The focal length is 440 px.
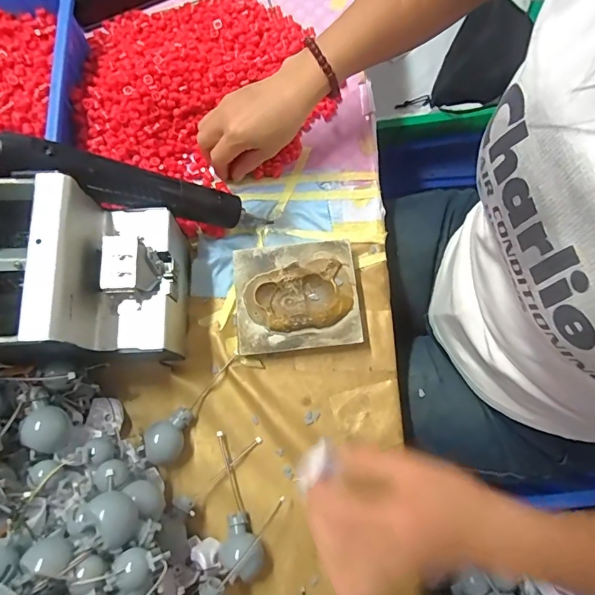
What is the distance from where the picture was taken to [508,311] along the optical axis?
35.8 cm

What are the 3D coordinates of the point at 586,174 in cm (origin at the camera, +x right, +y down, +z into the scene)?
(14.7, -6.3, 22.3)

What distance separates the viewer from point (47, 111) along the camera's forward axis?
1.380 feet

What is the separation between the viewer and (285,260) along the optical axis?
42.4 cm

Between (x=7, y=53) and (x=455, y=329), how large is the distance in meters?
0.526

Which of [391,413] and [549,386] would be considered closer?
[549,386]

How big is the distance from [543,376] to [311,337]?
0.199 m

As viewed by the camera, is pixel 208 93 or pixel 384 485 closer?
pixel 384 485

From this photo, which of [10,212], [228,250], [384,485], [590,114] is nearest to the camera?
[590,114]

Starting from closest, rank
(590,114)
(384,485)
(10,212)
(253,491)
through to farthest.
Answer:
(590,114) → (384,485) → (10,212) → (253,491)

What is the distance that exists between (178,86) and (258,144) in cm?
12.8

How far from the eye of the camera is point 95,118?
453 millimetres

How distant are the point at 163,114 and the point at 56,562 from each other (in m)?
0.408

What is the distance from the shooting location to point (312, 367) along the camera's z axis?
16.76 inches

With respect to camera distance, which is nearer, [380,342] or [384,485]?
[384,485]

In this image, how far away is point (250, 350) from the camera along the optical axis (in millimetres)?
405

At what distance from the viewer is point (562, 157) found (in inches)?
9.11

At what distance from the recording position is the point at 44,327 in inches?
11.47

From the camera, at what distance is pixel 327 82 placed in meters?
0.404

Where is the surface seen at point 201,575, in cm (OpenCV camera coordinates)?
(-8.1, 23.6, 37.1)

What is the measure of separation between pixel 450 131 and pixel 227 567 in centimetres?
79.4

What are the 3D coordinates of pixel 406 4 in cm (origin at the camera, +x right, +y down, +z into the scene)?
(9.7, -26.1, 38.9)

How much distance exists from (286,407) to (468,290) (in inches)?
7.98
